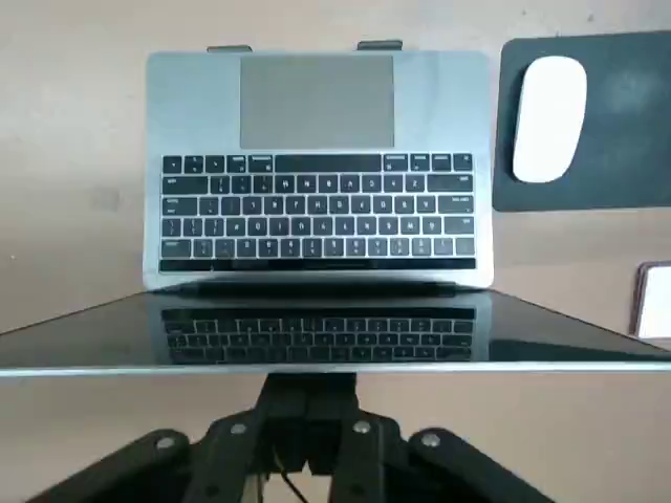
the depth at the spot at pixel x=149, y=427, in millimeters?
around 516 millimeters
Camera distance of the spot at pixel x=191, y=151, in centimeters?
around 35.7 centimeters
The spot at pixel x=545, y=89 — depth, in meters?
around 0.364 meters
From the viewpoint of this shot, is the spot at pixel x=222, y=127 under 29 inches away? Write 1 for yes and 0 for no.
1
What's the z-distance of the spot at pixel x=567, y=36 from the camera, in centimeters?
around 37.0 centimeters
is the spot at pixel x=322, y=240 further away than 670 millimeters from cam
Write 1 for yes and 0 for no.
0
